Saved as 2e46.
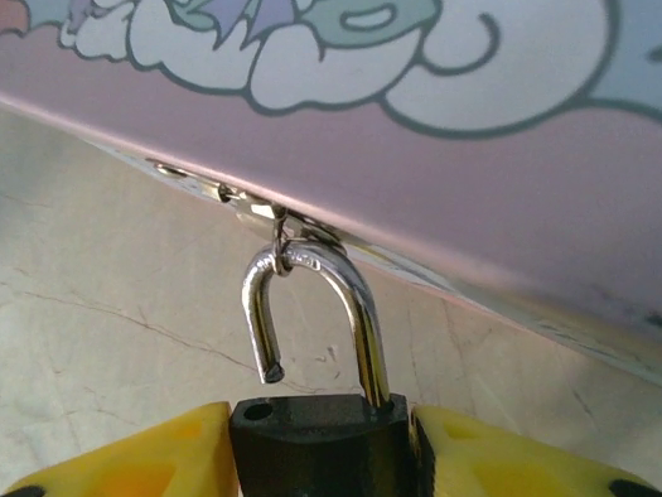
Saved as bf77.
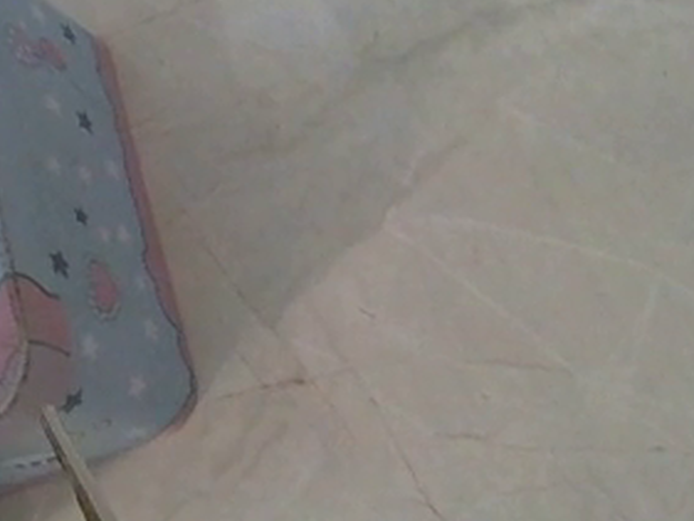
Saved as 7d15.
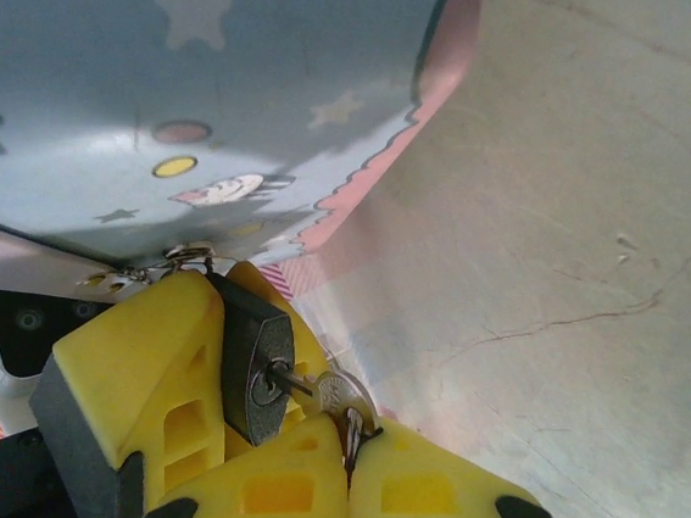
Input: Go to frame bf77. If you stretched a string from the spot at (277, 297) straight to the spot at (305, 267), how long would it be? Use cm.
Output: around 1.0cm
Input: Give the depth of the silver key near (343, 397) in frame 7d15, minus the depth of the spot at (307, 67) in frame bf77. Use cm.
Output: -16.8cm
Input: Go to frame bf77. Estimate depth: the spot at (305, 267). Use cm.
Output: around 24.5cm
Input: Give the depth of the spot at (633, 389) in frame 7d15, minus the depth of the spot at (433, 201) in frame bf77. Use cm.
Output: -14.5cm
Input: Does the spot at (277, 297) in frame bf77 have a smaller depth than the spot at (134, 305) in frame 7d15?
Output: no
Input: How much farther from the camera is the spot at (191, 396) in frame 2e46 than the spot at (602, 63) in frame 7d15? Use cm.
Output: 7.0cm
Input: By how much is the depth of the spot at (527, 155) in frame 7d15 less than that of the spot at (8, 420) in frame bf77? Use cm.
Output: 9.3cm
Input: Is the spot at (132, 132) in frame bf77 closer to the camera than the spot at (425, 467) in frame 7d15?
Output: no
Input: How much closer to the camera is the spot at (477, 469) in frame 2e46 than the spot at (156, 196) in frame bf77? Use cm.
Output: 19.6cm
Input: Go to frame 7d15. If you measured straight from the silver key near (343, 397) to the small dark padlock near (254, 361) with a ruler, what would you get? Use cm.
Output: around 2.7cm
